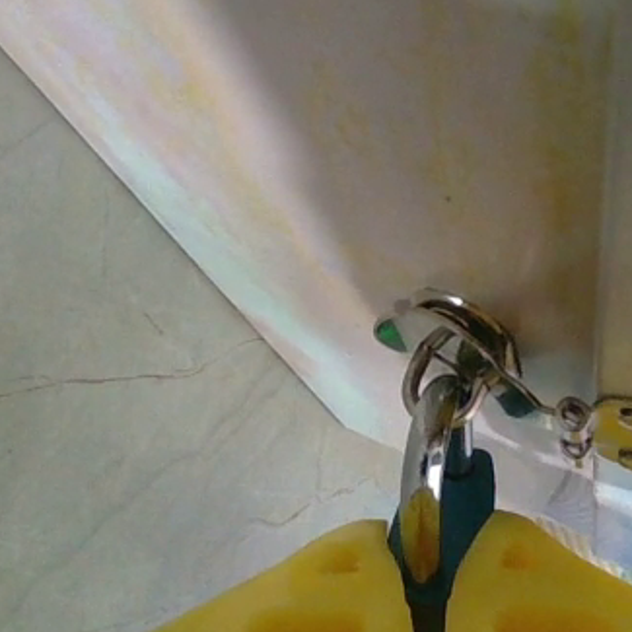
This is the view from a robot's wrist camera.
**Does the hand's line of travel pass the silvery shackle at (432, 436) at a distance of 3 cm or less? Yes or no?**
Yes.

